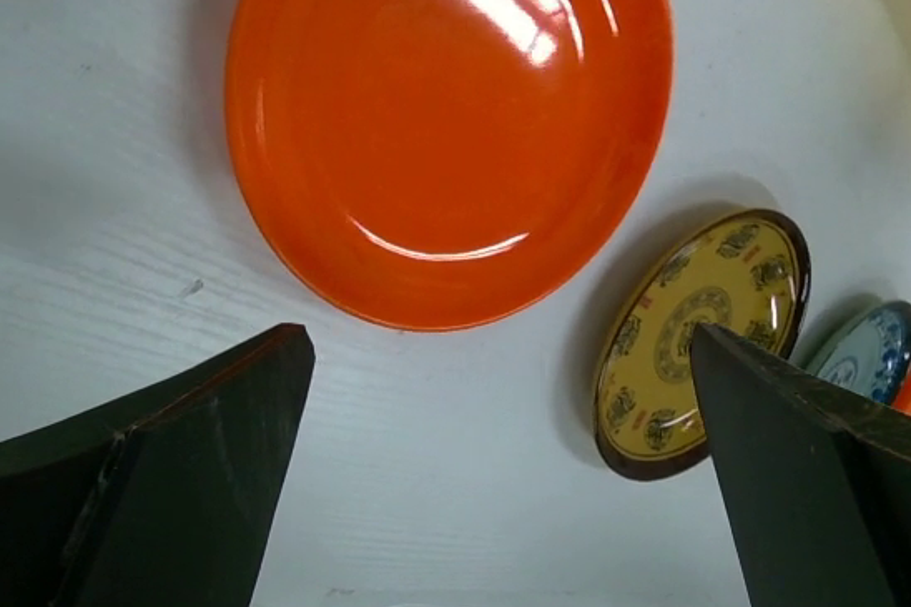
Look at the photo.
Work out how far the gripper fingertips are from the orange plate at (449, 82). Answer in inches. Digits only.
3.6
